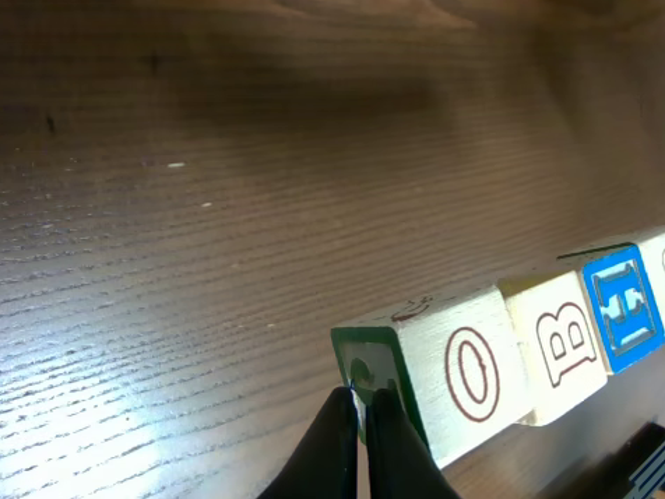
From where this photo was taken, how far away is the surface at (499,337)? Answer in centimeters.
Maybe 10 cm.
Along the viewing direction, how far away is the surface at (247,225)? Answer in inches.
It's roughly 7 in from the lens.
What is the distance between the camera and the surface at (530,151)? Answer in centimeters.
I'd say 28 cm.
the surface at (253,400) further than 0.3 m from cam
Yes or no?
no
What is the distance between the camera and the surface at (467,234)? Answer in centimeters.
Roughly 26 cm from the viewpoint.
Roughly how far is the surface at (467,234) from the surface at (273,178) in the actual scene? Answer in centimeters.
Roughly 13 cm.
